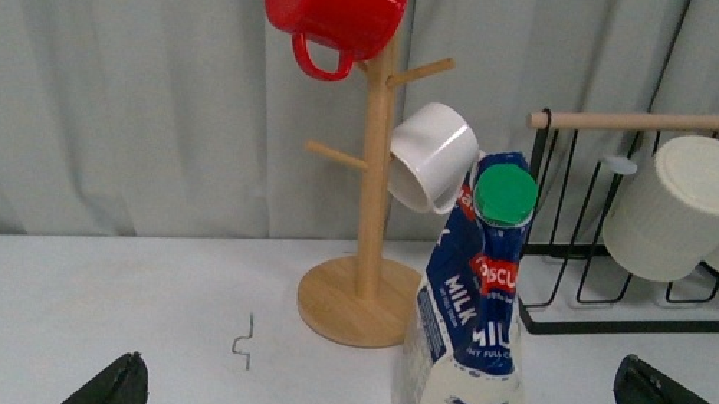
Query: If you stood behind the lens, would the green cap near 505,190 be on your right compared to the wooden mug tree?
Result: yes
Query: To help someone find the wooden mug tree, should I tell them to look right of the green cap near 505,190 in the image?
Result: no
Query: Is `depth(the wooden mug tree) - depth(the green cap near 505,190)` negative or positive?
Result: positive
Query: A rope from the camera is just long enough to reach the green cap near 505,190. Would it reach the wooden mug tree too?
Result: no
